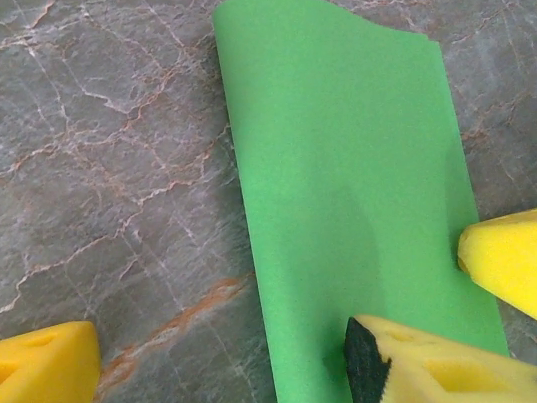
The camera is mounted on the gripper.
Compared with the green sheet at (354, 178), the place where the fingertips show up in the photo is lower.
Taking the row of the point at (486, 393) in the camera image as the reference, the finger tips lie above it.
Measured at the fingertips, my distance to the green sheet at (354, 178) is 6.3 cm.
